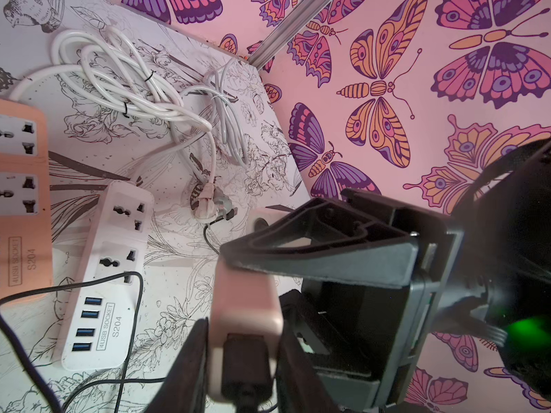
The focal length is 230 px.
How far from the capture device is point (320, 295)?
0.16 metres

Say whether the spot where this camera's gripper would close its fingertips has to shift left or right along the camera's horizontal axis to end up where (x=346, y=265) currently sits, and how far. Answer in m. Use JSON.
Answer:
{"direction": "right", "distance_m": 0.042}

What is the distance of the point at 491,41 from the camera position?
48.2cm

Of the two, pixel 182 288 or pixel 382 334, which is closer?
pixel 382 334

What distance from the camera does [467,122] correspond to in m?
0.52

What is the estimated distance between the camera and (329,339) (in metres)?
0.14

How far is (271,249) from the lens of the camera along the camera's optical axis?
10.2 cm

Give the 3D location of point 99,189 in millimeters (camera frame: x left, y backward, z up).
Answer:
(195, -231, 18)

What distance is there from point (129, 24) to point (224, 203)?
1.030ft

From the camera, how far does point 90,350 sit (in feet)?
0.54

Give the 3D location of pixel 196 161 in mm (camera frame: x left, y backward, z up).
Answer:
(130, -361, 69)

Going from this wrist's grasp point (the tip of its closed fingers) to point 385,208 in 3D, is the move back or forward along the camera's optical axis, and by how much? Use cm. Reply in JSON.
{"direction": "forward", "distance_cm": 3.4}

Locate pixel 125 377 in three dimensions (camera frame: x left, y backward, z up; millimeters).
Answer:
(141, -203, -152)

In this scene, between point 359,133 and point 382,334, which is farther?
point 359,133

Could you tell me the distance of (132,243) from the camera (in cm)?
21.5

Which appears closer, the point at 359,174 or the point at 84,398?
the point at 84,398

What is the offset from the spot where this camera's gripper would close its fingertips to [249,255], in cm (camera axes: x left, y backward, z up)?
(-0.2, -0.4, 2.9)

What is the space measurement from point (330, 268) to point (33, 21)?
1.295 feet

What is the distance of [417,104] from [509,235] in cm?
49.4

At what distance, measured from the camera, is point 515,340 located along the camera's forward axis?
0.17 meters

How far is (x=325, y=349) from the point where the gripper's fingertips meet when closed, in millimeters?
56

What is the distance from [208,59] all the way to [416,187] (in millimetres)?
540

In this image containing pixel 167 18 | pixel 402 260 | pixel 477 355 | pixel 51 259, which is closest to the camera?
pixel 402 260

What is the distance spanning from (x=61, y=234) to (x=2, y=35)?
207 mm

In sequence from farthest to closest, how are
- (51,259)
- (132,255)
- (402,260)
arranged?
(132,255), (51,259), (402,260)

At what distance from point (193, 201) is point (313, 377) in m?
0.30

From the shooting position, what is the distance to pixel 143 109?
0.943 feet
